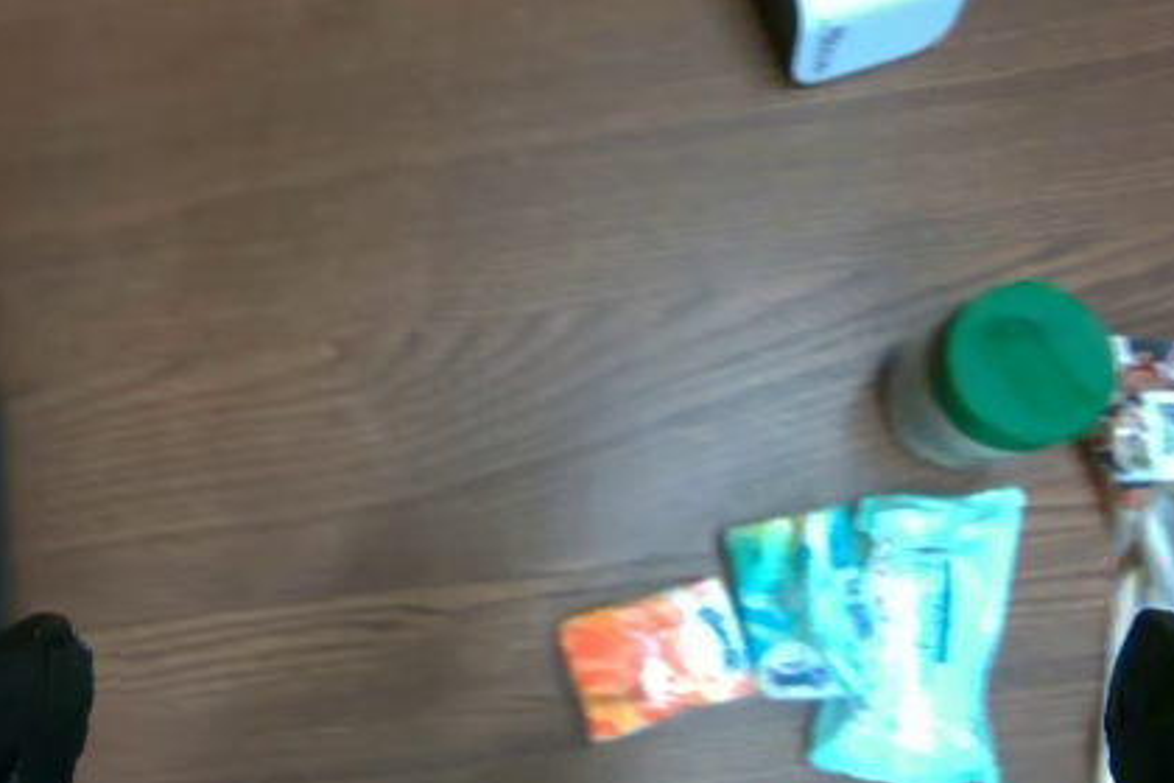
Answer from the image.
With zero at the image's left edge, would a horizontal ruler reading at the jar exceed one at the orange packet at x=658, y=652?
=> yes
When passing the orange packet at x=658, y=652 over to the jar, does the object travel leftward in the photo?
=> no
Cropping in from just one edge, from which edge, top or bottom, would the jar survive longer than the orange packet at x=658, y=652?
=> bottom
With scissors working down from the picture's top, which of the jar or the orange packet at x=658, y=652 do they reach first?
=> the jar
